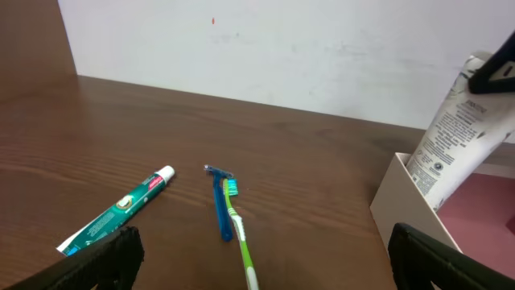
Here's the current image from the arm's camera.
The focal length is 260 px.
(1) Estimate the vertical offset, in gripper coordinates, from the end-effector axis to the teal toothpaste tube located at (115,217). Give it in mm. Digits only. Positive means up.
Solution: -122
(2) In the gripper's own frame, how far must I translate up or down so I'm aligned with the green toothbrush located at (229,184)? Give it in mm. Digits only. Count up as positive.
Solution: -131
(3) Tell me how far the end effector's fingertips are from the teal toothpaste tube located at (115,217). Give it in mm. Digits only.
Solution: 248
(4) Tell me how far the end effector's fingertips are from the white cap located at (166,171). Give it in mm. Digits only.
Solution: 279
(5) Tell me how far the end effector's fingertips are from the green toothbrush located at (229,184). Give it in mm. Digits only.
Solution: 264
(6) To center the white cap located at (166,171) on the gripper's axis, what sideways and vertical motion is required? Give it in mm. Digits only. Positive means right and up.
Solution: [-122, -112]
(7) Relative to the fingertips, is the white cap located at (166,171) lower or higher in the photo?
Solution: higher
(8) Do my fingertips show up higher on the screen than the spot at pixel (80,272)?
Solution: yes
